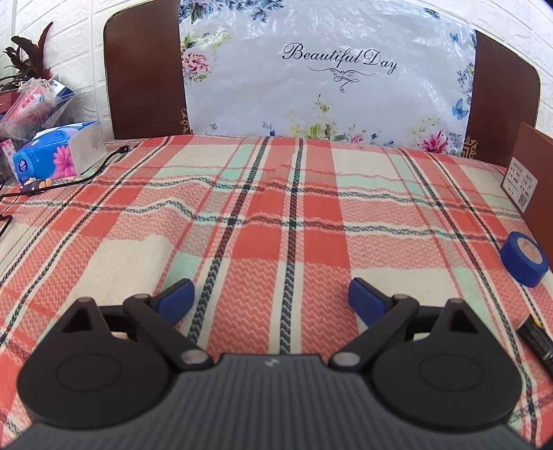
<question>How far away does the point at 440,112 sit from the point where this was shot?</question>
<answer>The camera is separated from the point at 440,112 by 316 millimetres.</answer>
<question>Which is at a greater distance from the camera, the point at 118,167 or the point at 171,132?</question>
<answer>Of the point at 118,167 and the point at 171,132, the one with the larger depth is the point at 171,132.</answer>
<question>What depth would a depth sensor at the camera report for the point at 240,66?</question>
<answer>In this image, the depth of the point at 240,66 is roughly 319 millimetres.</answer>
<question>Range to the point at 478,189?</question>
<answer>Measured from the camera, the point at 478,189 is 248 millimetres away.</answer>
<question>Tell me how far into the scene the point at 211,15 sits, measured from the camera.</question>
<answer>Along the camera's viewing axis, the point at 211,15 is 274 millimetres out.</answer>
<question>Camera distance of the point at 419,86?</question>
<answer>The point at 419,86 sits 301 millimetres from the camera.</answer>
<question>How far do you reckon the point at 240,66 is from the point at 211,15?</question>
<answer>The distance of the point at 240,66 from the point at 211,15 is about 95 millimetres.</answer>
